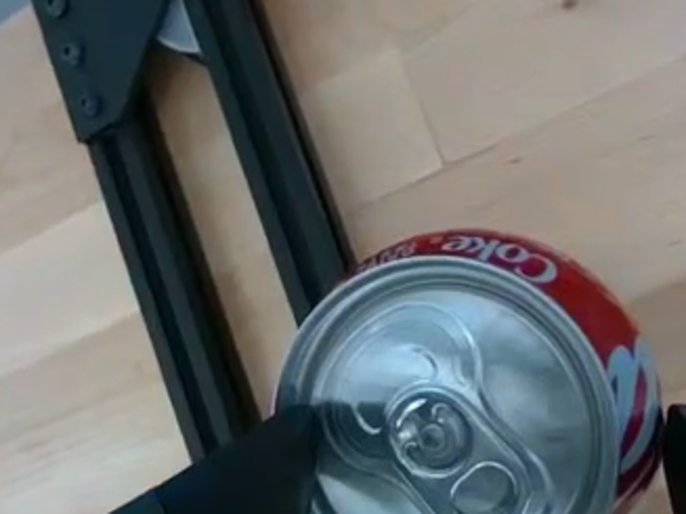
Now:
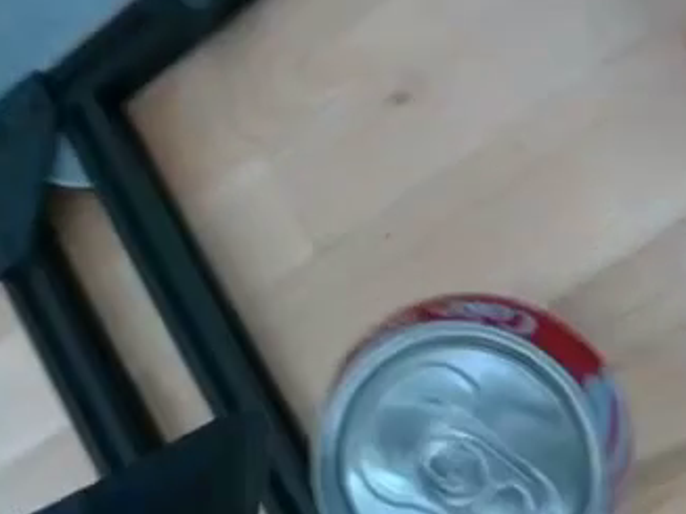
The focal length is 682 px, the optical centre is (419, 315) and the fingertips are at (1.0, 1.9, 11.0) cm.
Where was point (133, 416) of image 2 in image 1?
[208, 318]
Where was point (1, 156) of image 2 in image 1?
[107, 4]
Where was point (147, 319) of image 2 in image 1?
[241, 213]
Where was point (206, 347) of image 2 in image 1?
[305, 257]
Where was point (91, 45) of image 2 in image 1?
out of view
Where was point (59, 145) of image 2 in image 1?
[173, 2]
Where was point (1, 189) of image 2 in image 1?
[101, 42]
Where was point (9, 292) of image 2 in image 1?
[94, 158]
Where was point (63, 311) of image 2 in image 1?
[150, 189]
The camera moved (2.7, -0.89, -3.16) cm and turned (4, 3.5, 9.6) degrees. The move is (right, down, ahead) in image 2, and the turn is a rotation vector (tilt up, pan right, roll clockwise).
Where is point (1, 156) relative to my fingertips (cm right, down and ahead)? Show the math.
In image 1: (107, 4)
Lens distortion: small
Corrected for the turn = (107, 4) rotated by (-4, -3.5, -9.6) degrees = (20, 110)
Disparity in y = 110 - 156 = -46 px
Pixels from centre = 110 - 315 = -205 px
Depth = (focal length * move down - pixels from centre * move ahead) / disparity = (682 * (-0.89) - (-205) * (-3.16)) / (-46) = (-606.98 - 647.8) / (-46) = -1254.78 / (-46) = 27.3 cm
Right of the camera ≈ -16.9 cm
Down from the camera ≈ -6.5 cm
Offset = (right, down, depth) - fingertips = (-16.9, -6.5, 27.3) - (1.0, 1.9, 11.0) = (-17.9, -8.4, 16.3) cm
Would the fingertips close on that exact spot? no
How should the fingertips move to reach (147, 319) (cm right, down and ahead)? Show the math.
In image 1: (241, 213)
Lens distortion: small
Corrected for the turn = (241, 213) rotated by (-4, -3.5, -9.6) degrees = (186, 294)
Disparity in x = 186 - 147 = 39 px
Pixels from centre = 186 - 419 = -233 px
Depth = (focal length * move right - pixels from centre * move ahead) / disparity = (682 * 2.7 - (-233) * (-3.16)) / 39 = (1841.4 - 736.28) / 39 = 1105.12 / 39 = 28.3 cm
Right of the camera = (x - centre x) * depth / focal length = (147 - 419) * 28.3 / 682 = -11.3 cm
Down from the camera = (y - centre y) * depth / focal length = (319 - 315) * 28.3 / 682 = 0.2 cm
Offset = (right, down, depth) - fingertips = (-11.3, 0.2, 28.3) - (1.0, 1.9, 11.0) = (-12.3, -1.7, 17.3) cm
Would the fingertips close on that exact spot? no
